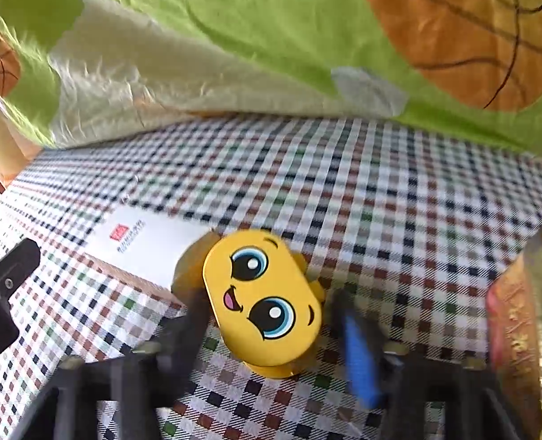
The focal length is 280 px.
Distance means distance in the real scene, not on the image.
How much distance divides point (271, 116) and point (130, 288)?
7.37 inches

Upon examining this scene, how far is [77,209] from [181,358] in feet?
0.693

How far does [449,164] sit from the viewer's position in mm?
181

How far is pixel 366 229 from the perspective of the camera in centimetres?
15.4

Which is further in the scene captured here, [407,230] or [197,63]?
[197,63]

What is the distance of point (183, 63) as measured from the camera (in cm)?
20.5

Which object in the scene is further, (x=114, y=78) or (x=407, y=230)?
(x=114, y=78)

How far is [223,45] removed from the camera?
0.601ft

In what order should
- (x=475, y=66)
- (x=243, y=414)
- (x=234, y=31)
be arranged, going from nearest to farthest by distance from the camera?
(x=243, y=414) → (x=475, y=66) → (x=234, y=31)

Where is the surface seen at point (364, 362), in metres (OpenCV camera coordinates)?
(0.028, 0.043, 0.071)

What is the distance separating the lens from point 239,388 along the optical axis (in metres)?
0.106

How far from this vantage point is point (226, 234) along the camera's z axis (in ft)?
0.547

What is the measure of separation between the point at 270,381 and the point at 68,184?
0.943 ft

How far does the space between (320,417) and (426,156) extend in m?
0.194

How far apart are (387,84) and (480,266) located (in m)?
0.139

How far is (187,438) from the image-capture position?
90 mm

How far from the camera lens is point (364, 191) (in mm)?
173

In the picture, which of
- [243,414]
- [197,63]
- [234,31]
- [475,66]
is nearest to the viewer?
[243,414]

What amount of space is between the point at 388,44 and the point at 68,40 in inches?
11.70

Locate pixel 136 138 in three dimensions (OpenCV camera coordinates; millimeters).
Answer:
(-151, -93, 274)

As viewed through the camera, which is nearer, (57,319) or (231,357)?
(231,357)

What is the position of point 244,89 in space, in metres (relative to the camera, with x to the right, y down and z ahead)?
(-0.023, -0.115, 0.223)

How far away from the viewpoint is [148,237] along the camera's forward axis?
138 millimetres
